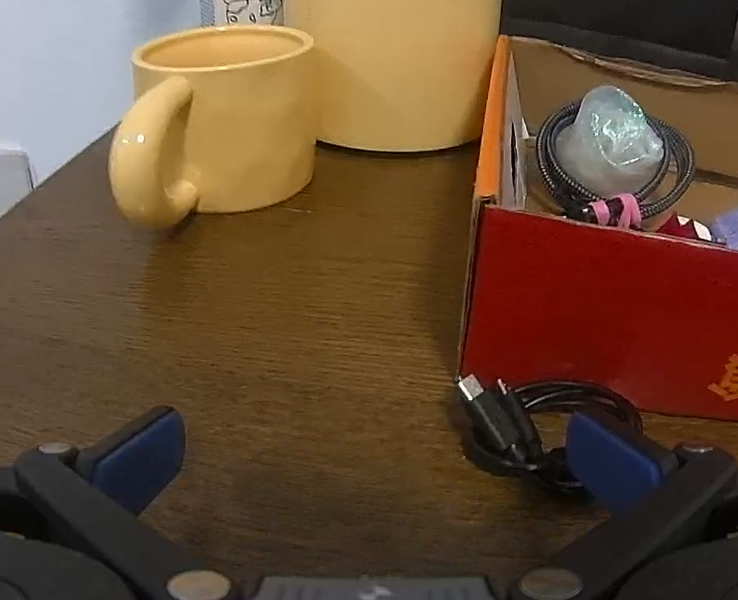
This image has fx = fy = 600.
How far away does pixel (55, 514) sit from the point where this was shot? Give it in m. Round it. It's 0.08 metres away.
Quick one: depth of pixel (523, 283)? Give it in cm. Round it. Looks like 17 centimetres.
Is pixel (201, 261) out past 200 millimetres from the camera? yes
